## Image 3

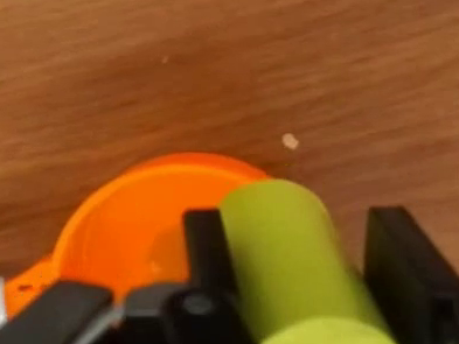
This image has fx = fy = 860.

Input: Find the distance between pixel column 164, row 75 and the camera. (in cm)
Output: 28 cm.
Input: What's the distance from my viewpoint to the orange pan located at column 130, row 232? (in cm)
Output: 28 cm.
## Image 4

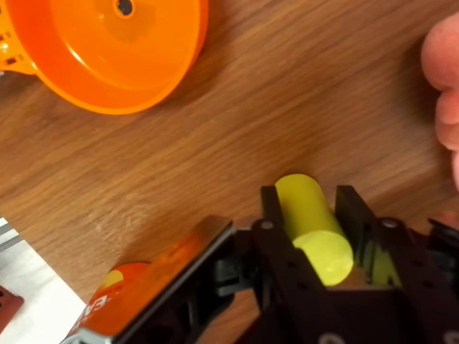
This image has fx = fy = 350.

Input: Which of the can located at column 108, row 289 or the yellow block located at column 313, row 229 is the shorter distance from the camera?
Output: The yellow block.
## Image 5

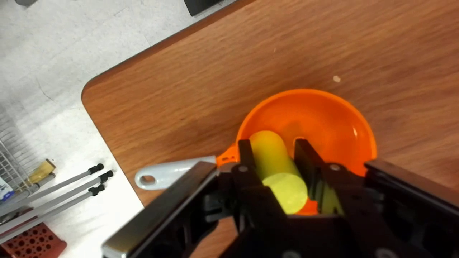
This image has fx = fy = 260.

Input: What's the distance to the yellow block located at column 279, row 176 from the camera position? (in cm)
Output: 14 cm.
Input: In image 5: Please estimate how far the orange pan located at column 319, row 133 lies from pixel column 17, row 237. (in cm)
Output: 138 cm.
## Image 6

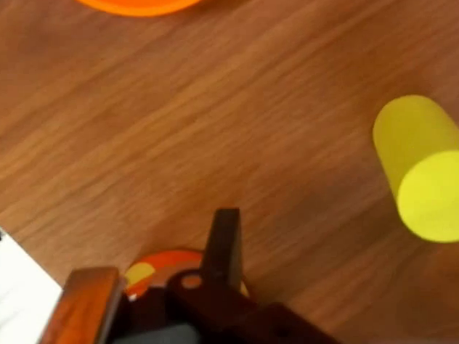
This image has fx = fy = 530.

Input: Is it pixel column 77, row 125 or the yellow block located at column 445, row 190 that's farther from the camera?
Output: Pixel column 77, row 125.
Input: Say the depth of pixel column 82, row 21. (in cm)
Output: 21 cm.
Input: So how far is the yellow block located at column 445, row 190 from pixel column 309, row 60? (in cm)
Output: 8 cm.
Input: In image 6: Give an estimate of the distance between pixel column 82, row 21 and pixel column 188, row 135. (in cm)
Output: 6 cm.
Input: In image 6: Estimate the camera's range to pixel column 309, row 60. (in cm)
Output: 21 cm.
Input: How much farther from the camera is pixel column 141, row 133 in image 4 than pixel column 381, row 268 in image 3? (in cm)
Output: 4 cm.
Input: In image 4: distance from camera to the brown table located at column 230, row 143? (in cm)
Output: 20 cm.
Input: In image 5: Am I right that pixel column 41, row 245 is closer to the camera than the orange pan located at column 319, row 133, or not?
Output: No.
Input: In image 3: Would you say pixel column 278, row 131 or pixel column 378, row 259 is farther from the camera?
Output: Pixel column 278, row 131.
